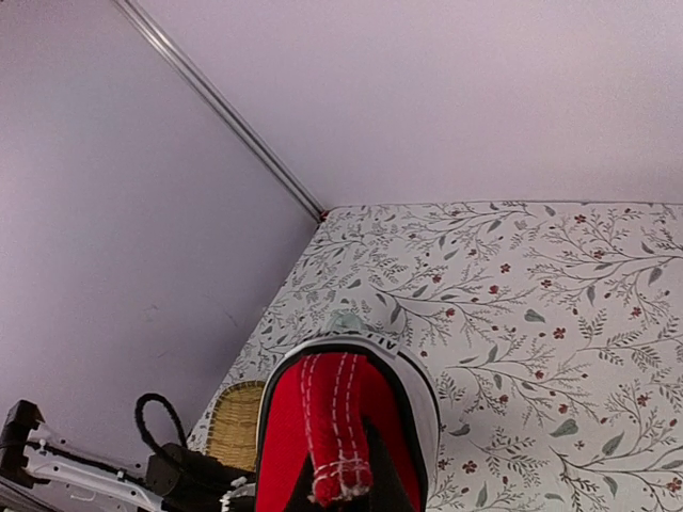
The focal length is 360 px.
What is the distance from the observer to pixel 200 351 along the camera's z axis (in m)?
0.785

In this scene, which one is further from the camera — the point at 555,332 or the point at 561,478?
the point at 555,332

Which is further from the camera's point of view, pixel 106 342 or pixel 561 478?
pixel 106 342

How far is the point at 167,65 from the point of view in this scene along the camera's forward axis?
0.669 meters

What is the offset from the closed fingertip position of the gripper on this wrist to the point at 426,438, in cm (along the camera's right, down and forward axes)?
(2.6, 0.9, 1.4)

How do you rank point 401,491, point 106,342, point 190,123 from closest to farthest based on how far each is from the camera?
point 401,491 → point 106,342 → point 190,123

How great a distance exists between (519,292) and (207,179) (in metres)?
0.668

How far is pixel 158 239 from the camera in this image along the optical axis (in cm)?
70.6

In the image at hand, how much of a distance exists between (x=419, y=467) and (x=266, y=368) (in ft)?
2.097

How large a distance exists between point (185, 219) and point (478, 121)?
614 millimetres

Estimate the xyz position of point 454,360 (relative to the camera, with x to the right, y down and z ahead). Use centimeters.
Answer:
(15.3, 14.7, 47.3)

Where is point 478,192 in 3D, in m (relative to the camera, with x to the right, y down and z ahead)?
(0.245, -0.110, 0.621)

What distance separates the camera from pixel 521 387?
39.0 centimetres

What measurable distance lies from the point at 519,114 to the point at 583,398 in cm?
37.8

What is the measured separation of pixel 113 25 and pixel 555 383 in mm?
1010

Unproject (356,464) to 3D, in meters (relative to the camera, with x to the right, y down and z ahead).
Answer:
(0.003, 0.045, 0.069)

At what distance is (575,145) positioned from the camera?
1.395 feet

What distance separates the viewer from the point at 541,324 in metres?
0.423

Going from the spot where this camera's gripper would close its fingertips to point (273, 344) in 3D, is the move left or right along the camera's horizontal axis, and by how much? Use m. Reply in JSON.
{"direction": "left", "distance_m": 0.145}

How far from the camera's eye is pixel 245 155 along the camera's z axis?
0.833 metres

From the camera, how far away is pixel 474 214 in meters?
0.624

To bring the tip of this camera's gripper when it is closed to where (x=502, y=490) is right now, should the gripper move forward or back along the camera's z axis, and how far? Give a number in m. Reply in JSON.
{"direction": "forward", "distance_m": 0.228}

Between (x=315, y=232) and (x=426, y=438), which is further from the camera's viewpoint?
(x=315, y=232)

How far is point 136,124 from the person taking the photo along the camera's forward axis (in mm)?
645

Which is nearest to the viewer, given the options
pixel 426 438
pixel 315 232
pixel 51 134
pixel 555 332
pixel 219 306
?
pixel 426 438

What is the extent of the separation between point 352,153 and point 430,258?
0.867ft

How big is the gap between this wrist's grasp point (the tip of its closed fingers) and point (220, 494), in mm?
284
